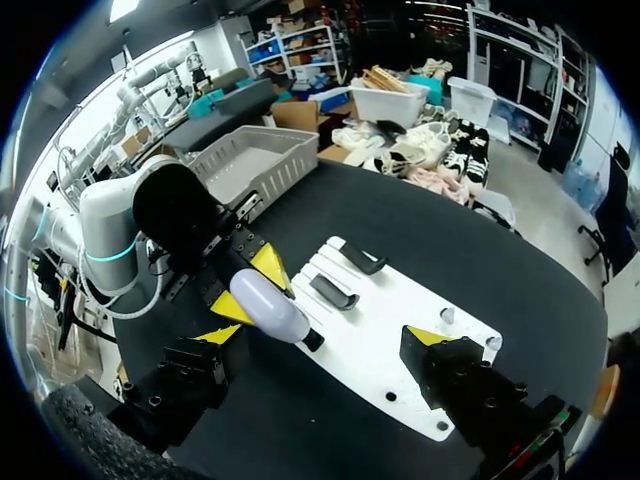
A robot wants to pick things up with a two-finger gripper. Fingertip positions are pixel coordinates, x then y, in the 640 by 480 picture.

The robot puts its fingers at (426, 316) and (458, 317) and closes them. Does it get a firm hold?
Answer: Yes

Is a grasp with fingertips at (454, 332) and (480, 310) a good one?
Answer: No

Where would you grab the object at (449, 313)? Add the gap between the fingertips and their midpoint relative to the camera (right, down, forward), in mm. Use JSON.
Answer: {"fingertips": [[430, 315], [455, 317]], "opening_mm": 34, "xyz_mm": [146, 81, 221]}

